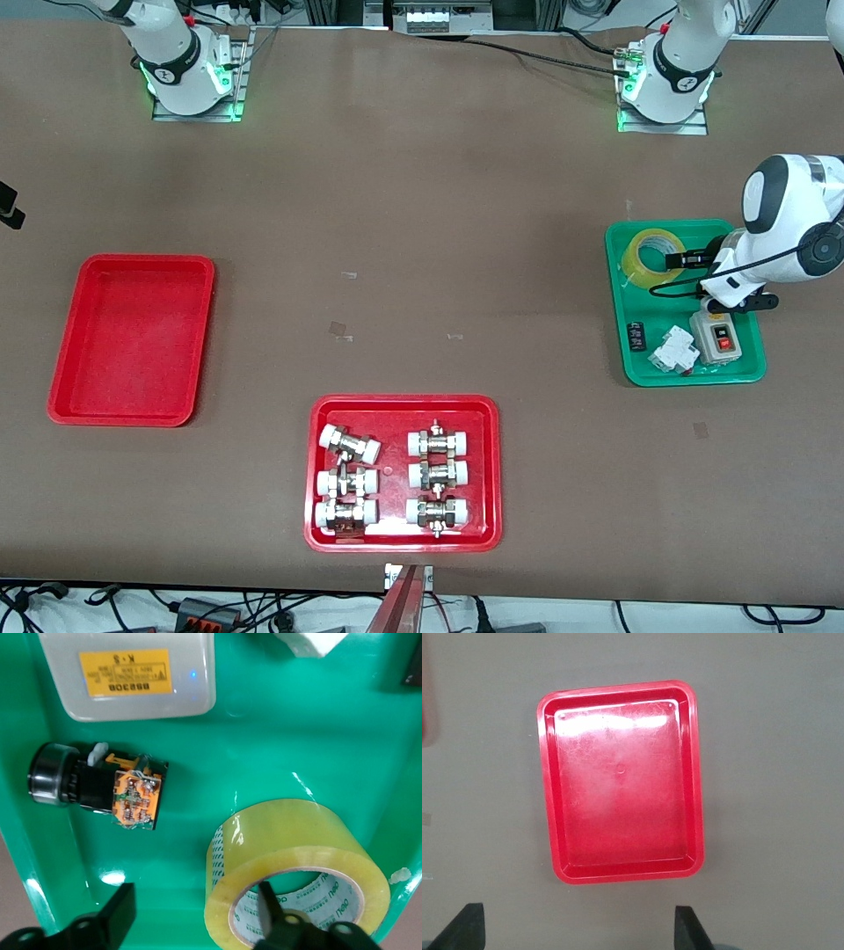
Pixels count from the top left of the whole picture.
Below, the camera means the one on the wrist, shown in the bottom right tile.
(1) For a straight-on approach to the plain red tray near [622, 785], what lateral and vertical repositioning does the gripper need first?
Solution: 47 mm to the right; 28 mm up
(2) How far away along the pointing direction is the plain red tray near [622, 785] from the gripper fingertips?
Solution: 418 mm
